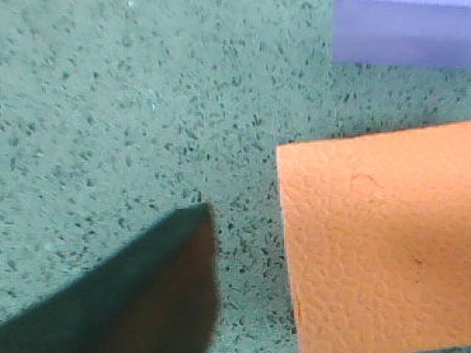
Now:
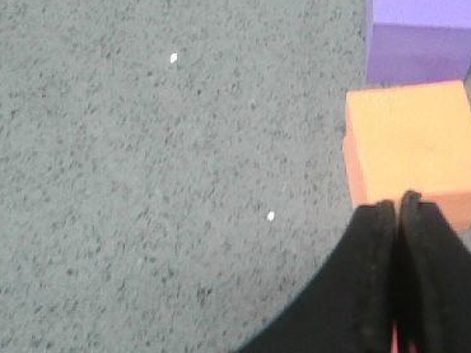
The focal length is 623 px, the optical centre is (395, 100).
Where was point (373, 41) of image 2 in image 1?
[337, 17]
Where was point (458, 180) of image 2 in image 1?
[463, 326]
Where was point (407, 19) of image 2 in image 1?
out of view
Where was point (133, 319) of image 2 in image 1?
out of view
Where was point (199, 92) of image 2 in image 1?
[60, 72]
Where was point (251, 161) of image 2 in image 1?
[142, 195]
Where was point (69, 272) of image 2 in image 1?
out of view
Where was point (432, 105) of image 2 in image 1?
[426, 172]
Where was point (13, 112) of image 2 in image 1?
out of view
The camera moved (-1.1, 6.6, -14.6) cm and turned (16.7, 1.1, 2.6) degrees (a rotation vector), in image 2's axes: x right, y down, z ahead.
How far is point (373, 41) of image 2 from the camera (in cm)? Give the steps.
Match in image 1: (337, 17)
Lens distortion: small
With the camera's turn undone = (337, 17) rotated by (-16.7, -1.1, -2.6) degrees = (325, 203)
Parallax in y = 203 − 41 = 162 px
Pixels from centre = 203 − 100 = 103 px
Depth = (focal length × move down − pixels from centre × move ahead) ÷ parallax = (623 × 6.6 − 103 × (-14.6)) ÷ 162 = (4111.8 − (-1503.8)) ÷ 162 = 5615.6 ÷ 162 = 34.7 cm
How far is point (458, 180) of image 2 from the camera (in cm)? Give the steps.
Match in image 1: (463, 326)
Lens distortion: small
With the camera's turn undone = (463, 326) rotated by (-16.7, -1.1, -2.6) degrees = (478, 558)
Parallax in y = 558 − 180 = 378 px
Pixels from centre = 558 − 100 = 458 px
Depth = (focal length × move down − pixels from centre × move ahead) ÷ parallax = (623 × 6.6 − 458 × (-14.6)) ÷ 378 = (4111.8 − (-6686.8)) ÷ 378 = 10798.6 ÷ 378 = 28.6 cm
